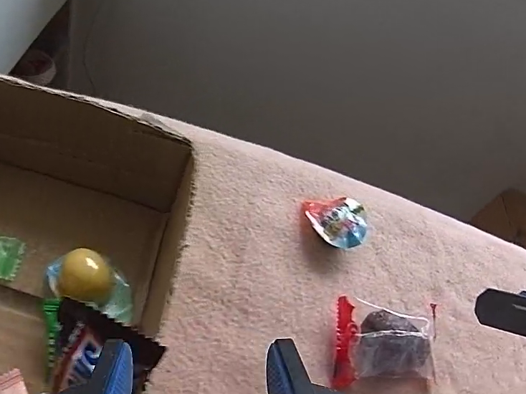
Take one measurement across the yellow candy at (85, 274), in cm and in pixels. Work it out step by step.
Physical size ≈ 2.7 cm
Endpoints: (60, 268), (113, 282)
Size in the image = √((113 − 60)² + (282 − 268)²) = 55 px
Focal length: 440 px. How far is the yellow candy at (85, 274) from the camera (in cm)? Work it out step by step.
Distance = focal length × physical size / size in the image = 440 × 2.7 / 55 = 21.6 cm
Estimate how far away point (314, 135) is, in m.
0.834
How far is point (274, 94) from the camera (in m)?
0.768
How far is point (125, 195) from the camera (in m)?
0.260
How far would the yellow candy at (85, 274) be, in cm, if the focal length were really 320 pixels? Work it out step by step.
Distance = focal length × physical size / size in the image = 320 × 2.7 / 55 = 15.7 cm
